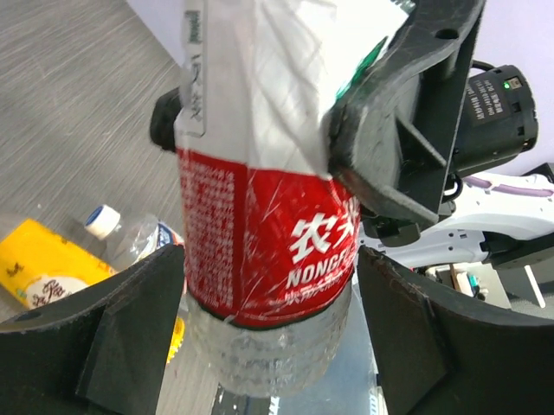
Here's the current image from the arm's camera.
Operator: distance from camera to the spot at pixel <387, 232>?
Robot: 267 mm
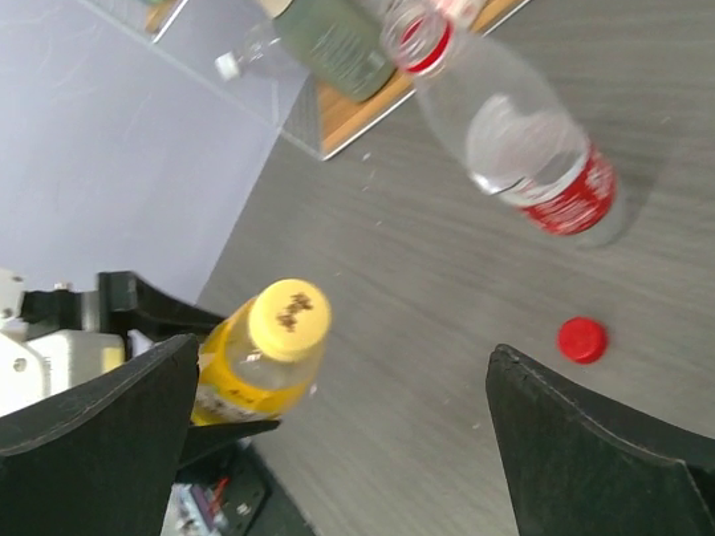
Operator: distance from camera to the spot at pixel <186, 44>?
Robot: 721 mm
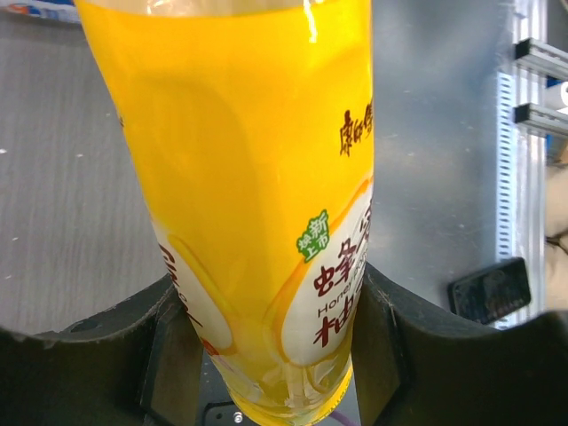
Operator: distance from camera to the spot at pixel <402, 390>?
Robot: 73 mm
